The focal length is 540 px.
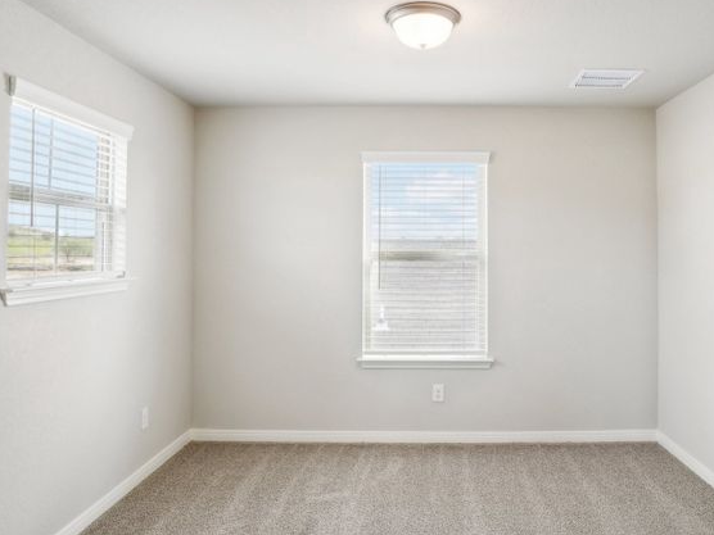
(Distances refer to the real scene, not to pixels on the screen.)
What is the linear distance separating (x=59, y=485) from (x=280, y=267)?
1885 mm

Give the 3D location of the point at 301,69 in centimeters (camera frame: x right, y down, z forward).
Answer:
(-32, -118, 325)

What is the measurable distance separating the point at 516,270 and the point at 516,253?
0.13 m

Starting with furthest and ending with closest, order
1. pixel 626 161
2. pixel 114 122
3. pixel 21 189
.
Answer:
pixel 626 161 → pixel 114 122 → pixel 21 189

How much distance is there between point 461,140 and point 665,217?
1.60 metres

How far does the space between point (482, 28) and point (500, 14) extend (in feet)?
0.57

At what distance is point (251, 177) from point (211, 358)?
139 centimetres

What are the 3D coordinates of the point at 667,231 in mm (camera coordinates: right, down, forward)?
(2256, -261, 3692)

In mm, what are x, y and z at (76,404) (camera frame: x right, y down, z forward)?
(-1388, 683, 2963)

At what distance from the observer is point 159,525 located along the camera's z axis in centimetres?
301

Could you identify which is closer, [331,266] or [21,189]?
[21,189]

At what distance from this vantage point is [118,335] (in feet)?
10.9

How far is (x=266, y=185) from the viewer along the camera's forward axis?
164 inches

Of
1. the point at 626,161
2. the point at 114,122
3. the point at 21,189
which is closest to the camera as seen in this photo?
the point at 21,189

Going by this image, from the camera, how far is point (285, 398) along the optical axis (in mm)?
4194

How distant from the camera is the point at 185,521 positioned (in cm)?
304

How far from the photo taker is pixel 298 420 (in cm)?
419

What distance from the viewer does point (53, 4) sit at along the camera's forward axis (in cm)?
250

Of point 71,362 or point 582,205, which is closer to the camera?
point 71,362

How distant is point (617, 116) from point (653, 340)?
172cm

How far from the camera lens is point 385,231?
13.4ft

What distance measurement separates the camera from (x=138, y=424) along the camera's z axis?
11.7 ft

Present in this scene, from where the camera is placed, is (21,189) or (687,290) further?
(687,290)
